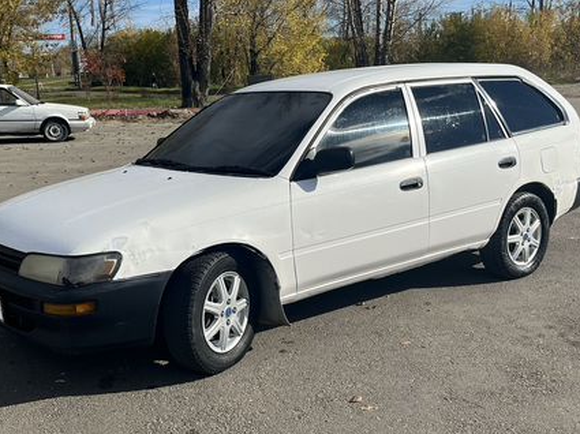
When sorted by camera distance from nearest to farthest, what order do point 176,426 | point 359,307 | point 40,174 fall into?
point 176,426 < point 359,307 < point 40,174

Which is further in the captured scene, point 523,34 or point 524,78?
point 523,34

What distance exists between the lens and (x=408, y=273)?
641 centimetres

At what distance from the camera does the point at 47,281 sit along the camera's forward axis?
3899 mm

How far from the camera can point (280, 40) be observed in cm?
4136

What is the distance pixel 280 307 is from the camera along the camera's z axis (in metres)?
4.50

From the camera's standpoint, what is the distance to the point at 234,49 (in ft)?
139

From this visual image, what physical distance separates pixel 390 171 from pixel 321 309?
115 centimetres

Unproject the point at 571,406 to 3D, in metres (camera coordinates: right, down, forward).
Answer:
(1.45, 0.98, 3.89)

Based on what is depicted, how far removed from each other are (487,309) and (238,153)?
214 cm

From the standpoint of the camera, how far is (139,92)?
44081 mm

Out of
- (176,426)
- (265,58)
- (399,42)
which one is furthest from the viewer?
(399,42)

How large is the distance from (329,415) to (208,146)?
215 cm

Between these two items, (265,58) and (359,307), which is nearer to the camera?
(359,307)

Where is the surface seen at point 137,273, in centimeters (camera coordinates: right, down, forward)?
(-81, 30, 394)

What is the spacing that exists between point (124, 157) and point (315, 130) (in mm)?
10842

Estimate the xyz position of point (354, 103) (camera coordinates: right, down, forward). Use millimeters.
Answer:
(428, -761, 5044)

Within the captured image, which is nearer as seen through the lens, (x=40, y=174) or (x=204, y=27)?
(x=40, y=174)

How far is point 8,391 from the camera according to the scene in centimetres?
412

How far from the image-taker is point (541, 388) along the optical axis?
162 inches

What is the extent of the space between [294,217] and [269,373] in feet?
3.08

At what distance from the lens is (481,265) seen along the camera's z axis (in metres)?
6.58

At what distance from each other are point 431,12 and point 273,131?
146ft
